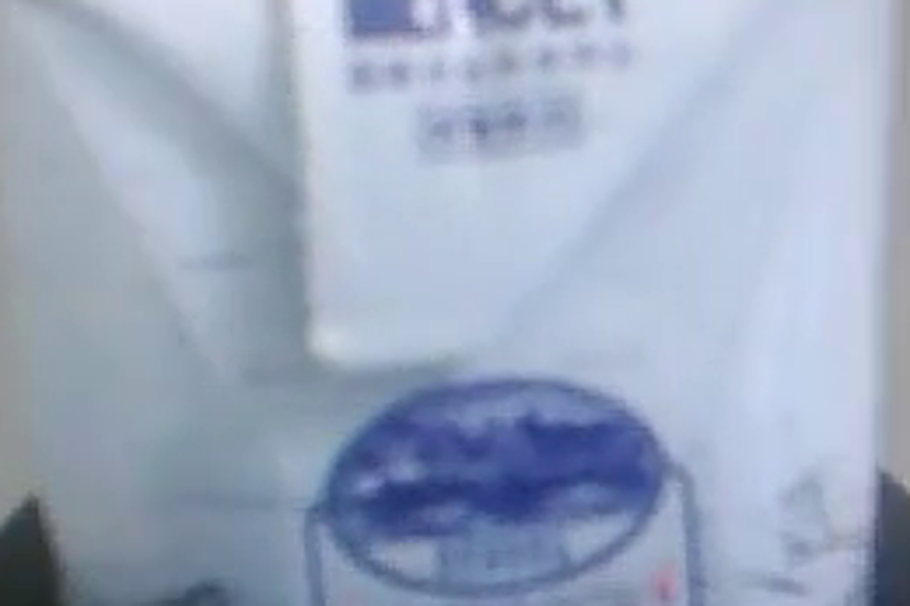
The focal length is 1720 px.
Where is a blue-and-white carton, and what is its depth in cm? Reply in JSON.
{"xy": [446, 180], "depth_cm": 7.3}
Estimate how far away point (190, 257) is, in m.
0.07
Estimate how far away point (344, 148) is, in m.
0.07
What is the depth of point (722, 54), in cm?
7.4
